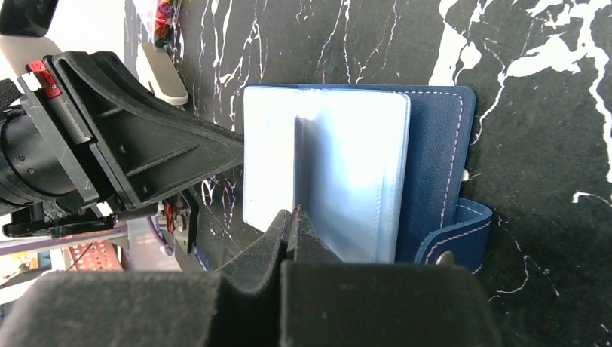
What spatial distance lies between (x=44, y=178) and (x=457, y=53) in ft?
0.801

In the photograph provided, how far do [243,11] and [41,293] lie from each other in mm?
242

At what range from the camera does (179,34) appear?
339 mm

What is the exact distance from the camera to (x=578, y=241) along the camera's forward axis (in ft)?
0.318

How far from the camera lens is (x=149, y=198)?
0.715 ft

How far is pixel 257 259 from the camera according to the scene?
8.6 cm

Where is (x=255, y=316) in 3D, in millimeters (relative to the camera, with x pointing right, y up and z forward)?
(-8, -22, 49)

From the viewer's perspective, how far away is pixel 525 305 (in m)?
0.110

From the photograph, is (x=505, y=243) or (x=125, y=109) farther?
(x=125, y=109)

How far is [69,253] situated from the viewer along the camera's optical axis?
27.80 inches

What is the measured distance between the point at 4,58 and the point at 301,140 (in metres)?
0.177

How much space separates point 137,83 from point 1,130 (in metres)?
0.083

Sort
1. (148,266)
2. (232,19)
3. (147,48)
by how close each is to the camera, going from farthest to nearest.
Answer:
(148,266) → (147,48) → (232,19)

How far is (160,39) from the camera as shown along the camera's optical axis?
359 mm

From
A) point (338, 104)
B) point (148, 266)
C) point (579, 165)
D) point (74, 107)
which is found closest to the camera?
point (579, 165)

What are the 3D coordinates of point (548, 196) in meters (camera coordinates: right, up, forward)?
(0.077, -0.007, 0.102)

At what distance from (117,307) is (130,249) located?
0.765m

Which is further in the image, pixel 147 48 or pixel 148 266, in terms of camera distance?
pixel 148 266

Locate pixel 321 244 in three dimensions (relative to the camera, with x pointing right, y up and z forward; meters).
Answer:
(0.005, -0.022, 0.100)

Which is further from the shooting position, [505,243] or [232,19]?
[232,19]

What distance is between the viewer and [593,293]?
95 mm

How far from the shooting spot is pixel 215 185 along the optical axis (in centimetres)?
30.5

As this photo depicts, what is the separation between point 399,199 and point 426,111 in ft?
0.115
